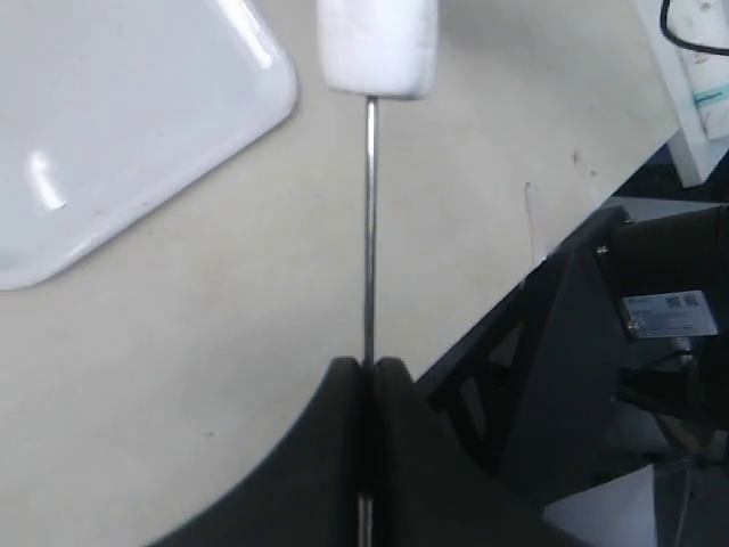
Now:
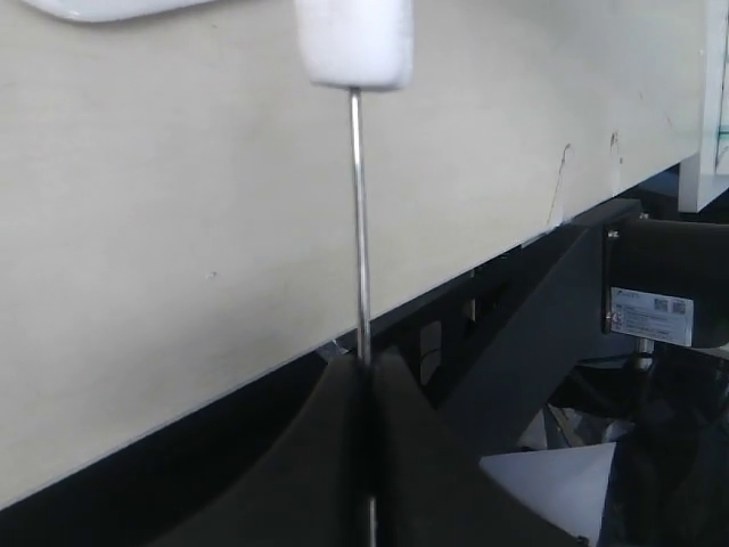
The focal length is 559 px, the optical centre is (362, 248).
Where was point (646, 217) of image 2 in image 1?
[630, 221]
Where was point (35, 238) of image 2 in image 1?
[44, 469]
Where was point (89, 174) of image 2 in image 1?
[75, 398]
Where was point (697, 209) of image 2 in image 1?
[701, 180]
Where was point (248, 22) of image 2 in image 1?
[180, 216]
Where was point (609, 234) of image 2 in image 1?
[598, 250]
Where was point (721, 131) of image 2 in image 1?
[698, 99]
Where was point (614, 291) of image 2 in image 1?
[626, 300]
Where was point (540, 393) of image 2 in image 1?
[593, 421]
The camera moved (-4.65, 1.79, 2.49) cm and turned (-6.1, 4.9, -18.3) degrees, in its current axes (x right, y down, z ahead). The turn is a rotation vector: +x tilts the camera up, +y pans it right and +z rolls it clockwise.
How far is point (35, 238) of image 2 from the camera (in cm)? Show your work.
Same point in image 1: (44, 469)
Lens distortion: small
Corrected for the turn = (44, 469) rotated by (6.1, -4.9, 18.3) degrees = (-59, 294)
Shift in x = -59 − 35 = -94 px
Pixels from centre = -59 − 362 = -421 px
Depth = (focal length × move right − pixels from centre × move ahead) ÷ shift = (559 × (-4.65) − (-421) × 2.49) ÷ (-94) = (-2599.35 − (-1048.29)) ÷ (-94) = -1551.06 ÷ (-94) = 16.5 cm
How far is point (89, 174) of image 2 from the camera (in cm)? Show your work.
Same point in image 1: (75, 398)
Lens distortion: small
Corrected for the turn = (75, 398) rotated by (6.1, -4.9, 18.3) degrees = (-8, 235)
Shift in x = -8 − 89 = -97 px
Pixels from centre = -8 − 362 = -370 px
Depth = (focal length × move right − pixels from centre × move ahead) ÷ shift = (559 × (-4.65) − (-370) × 2.49) ÷ (-97) = (-2599.35 − (-921.3)) ÷ (-97) = -1678.05 ÷ (-97) = 17.3 cm
